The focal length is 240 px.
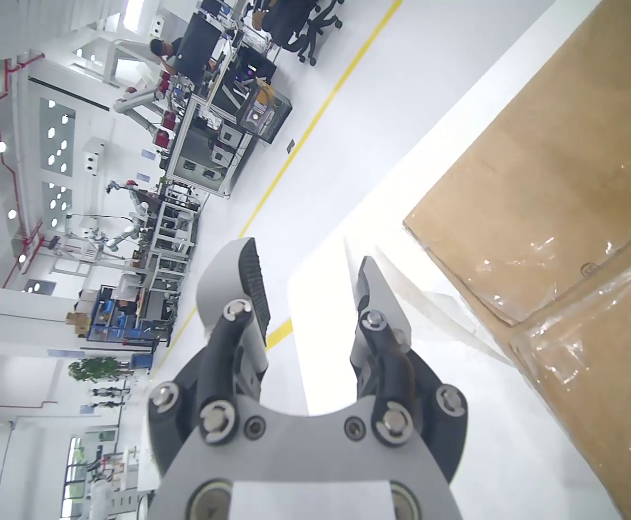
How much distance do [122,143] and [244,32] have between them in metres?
4.368

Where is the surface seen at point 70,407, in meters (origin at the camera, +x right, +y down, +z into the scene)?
(-5.602, 3.448, 5.043)

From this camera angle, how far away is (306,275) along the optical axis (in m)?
0.600

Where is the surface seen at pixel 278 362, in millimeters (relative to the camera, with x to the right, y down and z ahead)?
(-200, 695, 1628)

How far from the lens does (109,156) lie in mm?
5560

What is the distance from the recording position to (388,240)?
0.427 m

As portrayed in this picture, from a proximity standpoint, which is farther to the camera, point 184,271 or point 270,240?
point 184,271

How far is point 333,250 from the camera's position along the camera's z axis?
53.8 centimetres

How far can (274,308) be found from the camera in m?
1.835

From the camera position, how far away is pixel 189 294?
4.045 m

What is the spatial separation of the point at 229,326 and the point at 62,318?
6.949 meters

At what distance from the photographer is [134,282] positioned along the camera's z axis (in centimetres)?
451.8

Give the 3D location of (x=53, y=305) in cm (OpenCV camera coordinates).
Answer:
(-539.7, 91.3, 463.8)

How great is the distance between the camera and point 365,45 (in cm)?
165.4

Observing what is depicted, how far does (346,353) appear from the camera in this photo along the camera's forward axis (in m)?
0.443

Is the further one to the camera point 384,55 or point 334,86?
point 334,86

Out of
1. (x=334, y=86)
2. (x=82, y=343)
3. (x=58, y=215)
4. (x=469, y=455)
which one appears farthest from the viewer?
(x=58, y=215)

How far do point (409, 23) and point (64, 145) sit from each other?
764.2cm

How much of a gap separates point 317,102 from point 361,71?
49.7 centimetres

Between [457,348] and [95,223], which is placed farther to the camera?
[95,223]

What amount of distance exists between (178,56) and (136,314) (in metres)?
4.374

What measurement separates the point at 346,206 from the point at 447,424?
4.790 feet

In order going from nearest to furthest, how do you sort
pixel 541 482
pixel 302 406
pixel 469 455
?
pixel 541 482 → pixel 469 455 → pixel 302 406
